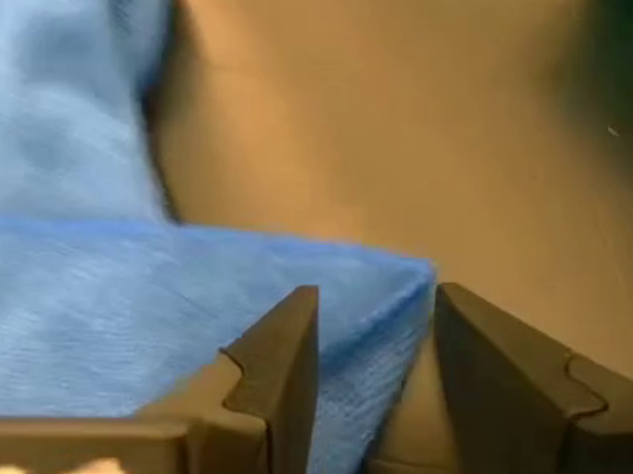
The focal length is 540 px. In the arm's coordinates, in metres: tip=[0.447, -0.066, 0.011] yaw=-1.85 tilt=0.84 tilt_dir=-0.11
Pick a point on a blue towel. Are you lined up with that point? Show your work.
Blue towel: at (9, 293)
Where the gripper would land if lowered vertically: (379, 315)
Gap right in the picture ~ -0.088 m
Gap up in the picture ~ 0.008 m
Picture right, in the arm's axes = (cos(yaw), sin(yaw)) = (cos(-1.85), sin(-1.85)) = (-0.276, -0.961)
Picture up, in the arm's axes = (-sin(yaw), cos(yaw)) = (0.961, -0.276)
Move = gap right * picture right + gap up * picture up = -0.088 * (-0.276, -0.961) + 0.008 * (0.961, -0.276) = (0.032, 0.082) m
Target = tip + move = (0.447, -0.066) + (0.032, 0.082) = (0.479, 0.016) m
Length of the move = sqrt(0.032**2 + 0.082**2) = 0.088 m
Lined up (within 0.02 m)? 0.088 >= 0.02, so no
